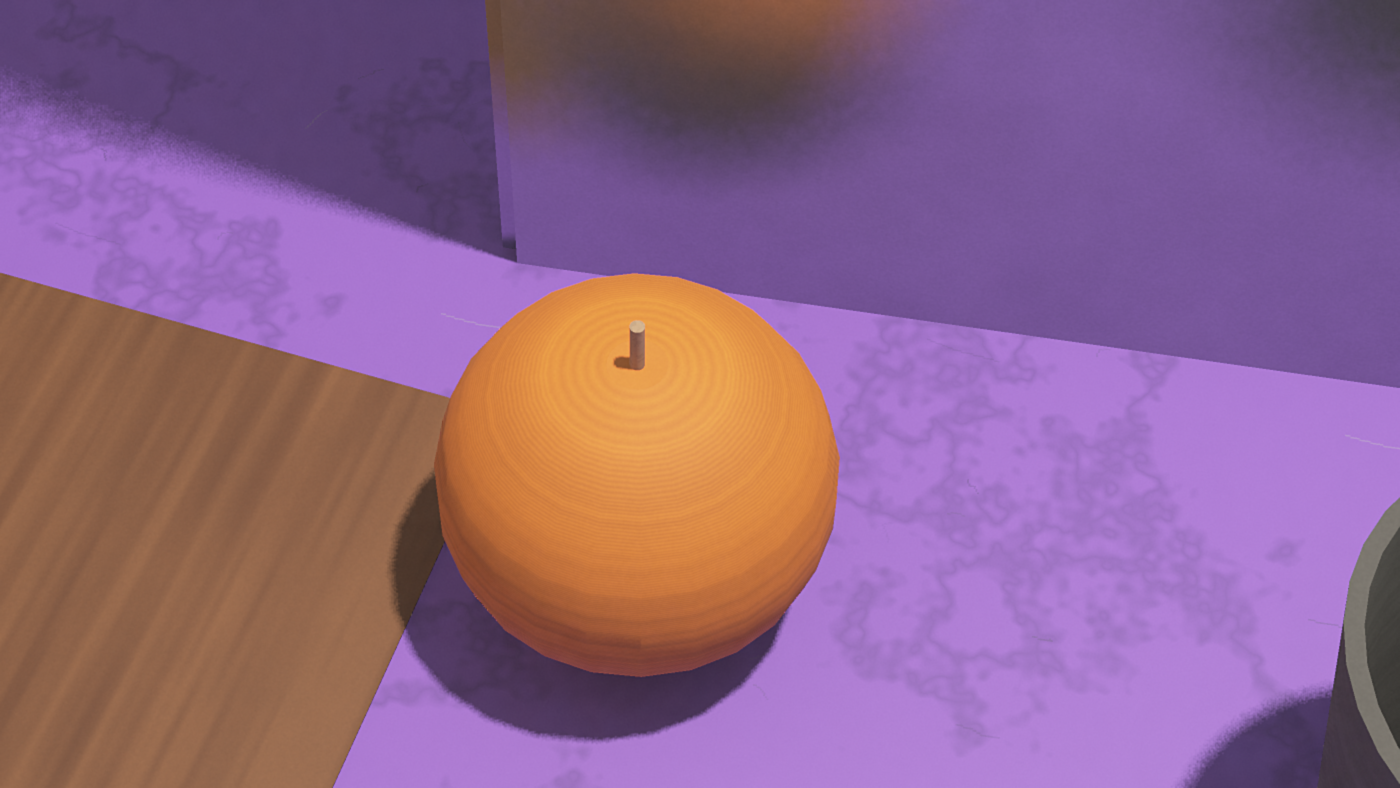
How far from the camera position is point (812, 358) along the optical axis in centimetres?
47.4

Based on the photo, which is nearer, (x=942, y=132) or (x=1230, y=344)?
(x=942, y=132)

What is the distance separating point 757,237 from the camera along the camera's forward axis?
1.533 feet

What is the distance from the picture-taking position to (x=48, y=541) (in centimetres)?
44.5

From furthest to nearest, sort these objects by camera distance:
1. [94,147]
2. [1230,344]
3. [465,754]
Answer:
1. [94,147]
2. [1230,344]
3. [465,754]

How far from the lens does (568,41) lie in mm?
432

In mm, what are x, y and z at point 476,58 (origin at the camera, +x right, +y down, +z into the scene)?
(-48, -72, 519)

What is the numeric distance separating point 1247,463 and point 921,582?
7.0 centimetres

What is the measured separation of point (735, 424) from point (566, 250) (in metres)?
0.102

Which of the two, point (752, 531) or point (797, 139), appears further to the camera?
point (797, 139)

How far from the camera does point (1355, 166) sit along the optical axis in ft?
1.393

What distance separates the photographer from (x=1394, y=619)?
14.96 inches

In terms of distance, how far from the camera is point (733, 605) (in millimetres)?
395

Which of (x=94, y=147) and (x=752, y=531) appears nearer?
(x=752, y=531)

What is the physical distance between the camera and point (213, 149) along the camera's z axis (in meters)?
0.502

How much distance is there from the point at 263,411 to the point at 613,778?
10.3cm

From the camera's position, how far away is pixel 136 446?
457 mm

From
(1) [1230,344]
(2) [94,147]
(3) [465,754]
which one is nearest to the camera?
(3) [465,754]

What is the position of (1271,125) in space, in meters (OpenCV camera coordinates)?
(0.100, -0.047, 0.420)

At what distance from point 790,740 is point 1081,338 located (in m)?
0.107

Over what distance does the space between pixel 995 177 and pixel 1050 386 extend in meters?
0.050

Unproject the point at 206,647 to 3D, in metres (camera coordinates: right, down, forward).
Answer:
(-0.089, 0.046, 0.432)

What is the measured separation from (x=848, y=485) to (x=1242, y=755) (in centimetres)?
8.8
